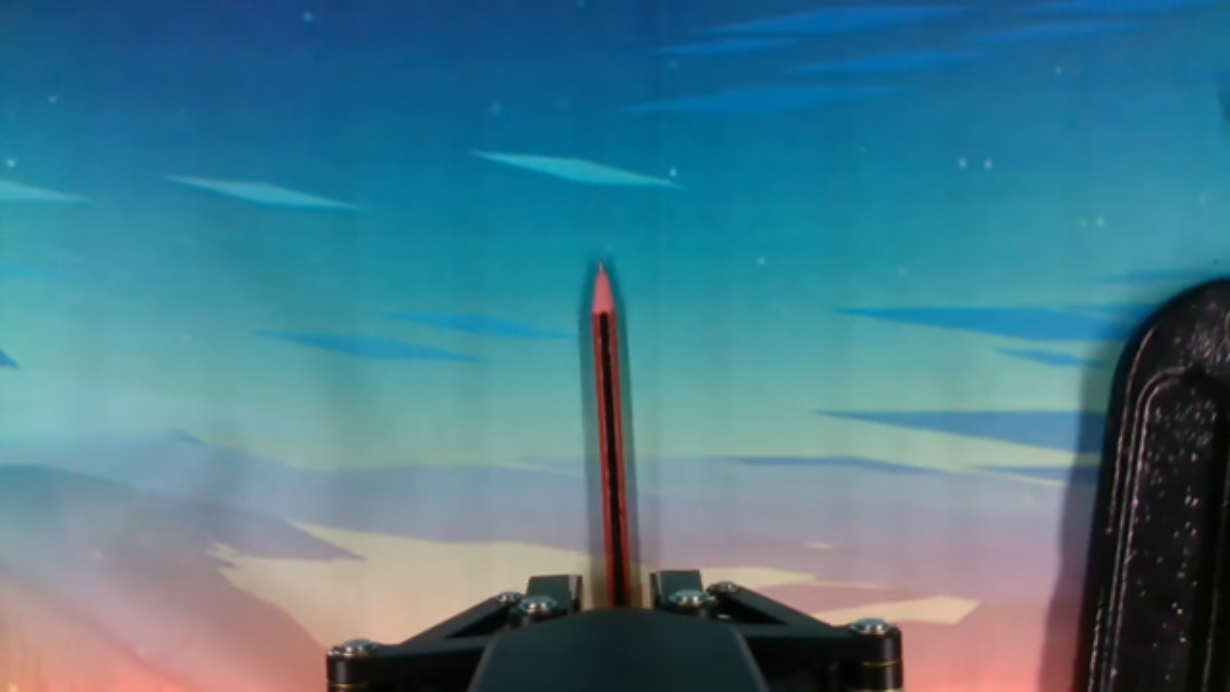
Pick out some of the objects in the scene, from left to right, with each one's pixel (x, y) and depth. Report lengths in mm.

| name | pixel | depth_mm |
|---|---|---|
| red black pencil | [604, 308] | 283 |
| black plastic tray | [1156, 612] | 282 |

